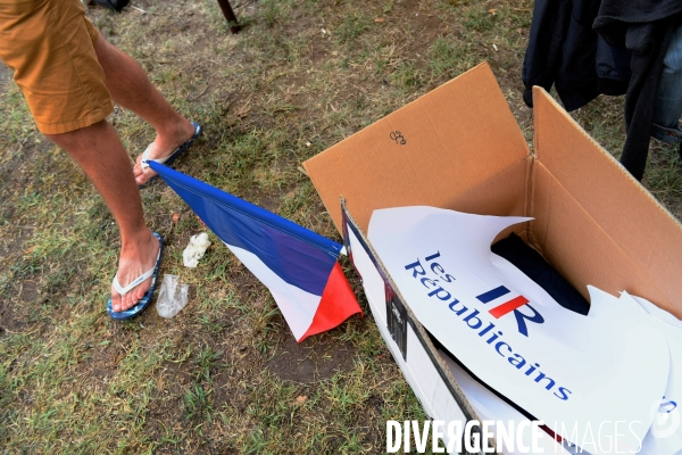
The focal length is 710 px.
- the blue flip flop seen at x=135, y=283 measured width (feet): 0.3
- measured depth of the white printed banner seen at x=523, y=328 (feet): 4.3
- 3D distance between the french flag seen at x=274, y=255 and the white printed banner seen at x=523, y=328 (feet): 1.7
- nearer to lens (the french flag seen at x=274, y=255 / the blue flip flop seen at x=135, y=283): french flag
